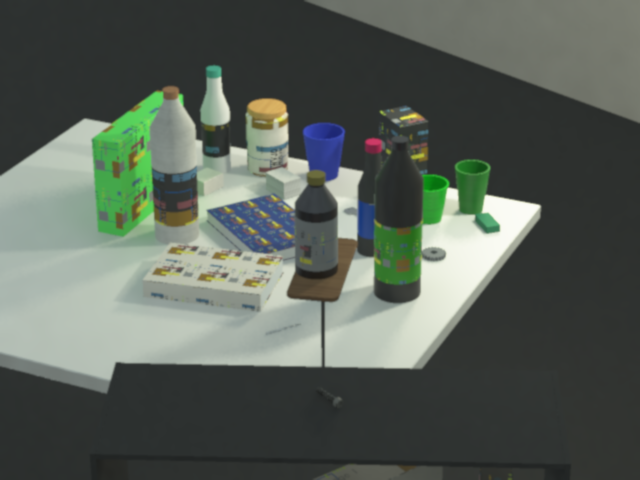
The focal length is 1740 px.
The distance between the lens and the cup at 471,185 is 348 centimetres.
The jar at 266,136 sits 364 centimetres from the camera.
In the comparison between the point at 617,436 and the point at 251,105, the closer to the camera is the point at 251,105.
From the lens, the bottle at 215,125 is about 365 centimetres away.
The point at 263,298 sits 319 centimetres from the camera.
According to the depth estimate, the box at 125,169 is 340 centimetres from the camera.
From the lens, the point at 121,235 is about 344 centimetres away.
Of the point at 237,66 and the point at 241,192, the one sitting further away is the point at 237,66.
